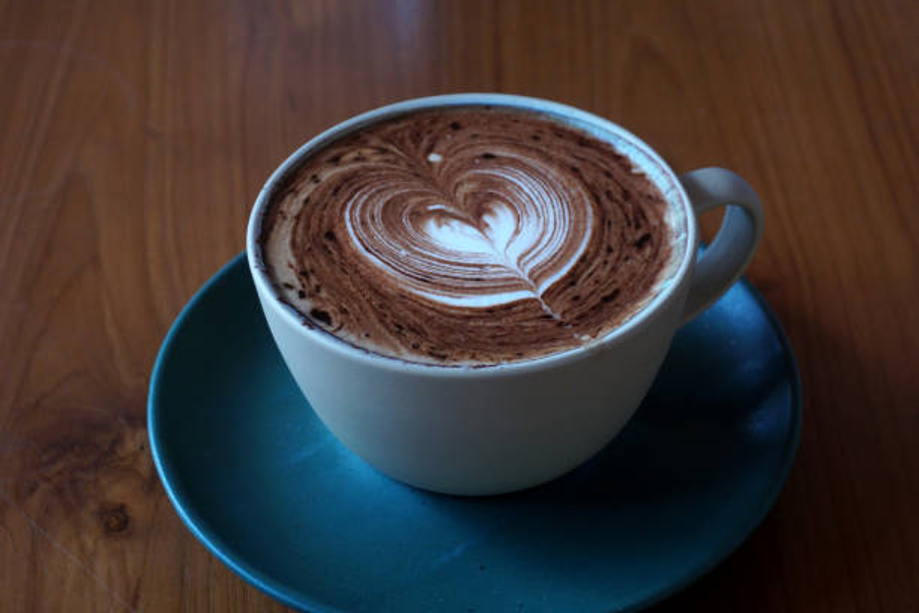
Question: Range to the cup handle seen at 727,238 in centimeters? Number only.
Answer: 33.9

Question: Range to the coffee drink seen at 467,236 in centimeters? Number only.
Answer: 32.1

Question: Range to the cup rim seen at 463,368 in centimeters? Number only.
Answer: 27.8

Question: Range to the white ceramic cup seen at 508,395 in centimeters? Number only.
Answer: 28.2

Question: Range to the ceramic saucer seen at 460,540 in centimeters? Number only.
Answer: 30.9

